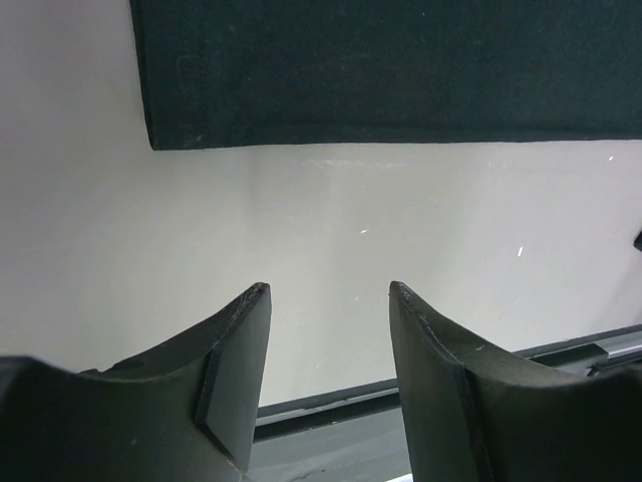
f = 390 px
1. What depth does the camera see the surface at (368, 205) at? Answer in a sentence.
The z-distance from the camera to the surface at (368, 205) is 22.4 centimetres.
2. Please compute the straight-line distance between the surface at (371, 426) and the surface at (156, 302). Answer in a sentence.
The direct distance between the surface at (371, 426) and the surface at (156, 302) works out to 23.0 centimetres.
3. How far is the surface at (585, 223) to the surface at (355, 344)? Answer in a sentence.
In the real scene, the surface at (585, 223) and the surface at (355, 344) are separated by 20.6 centimetres, point to point.
